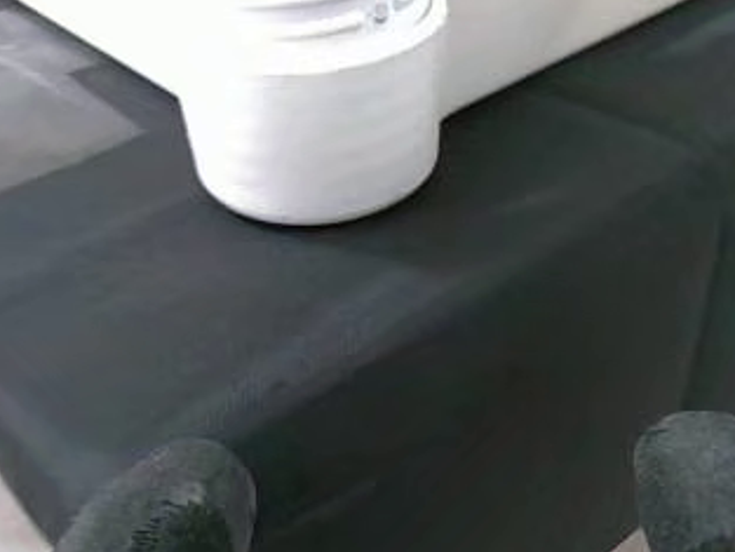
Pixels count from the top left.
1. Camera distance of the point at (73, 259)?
Roughly 182 mm from the viewpoint.
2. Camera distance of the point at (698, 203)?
Roughly 199 mm from the viewpoint.
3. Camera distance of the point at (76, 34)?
Roughly 258 mm from the viewpoint.
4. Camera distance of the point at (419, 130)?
Roughly 181 mm from the viewpoint.
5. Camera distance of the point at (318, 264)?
Roughly 175 mm from the viewpoint.
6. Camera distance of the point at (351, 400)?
Roughly 154 mm from the viewpoint.
